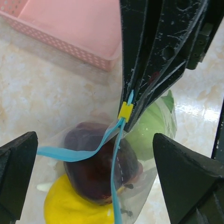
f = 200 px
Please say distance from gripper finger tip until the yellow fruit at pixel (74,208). 95 millimetres
